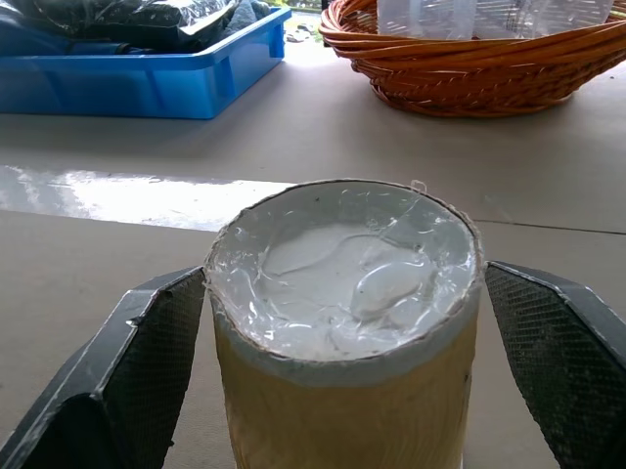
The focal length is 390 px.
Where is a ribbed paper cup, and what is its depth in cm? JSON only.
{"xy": [389, 409], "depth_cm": 6.4}
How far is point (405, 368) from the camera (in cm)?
6.2
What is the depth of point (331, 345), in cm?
6.3
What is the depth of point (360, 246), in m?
0.082
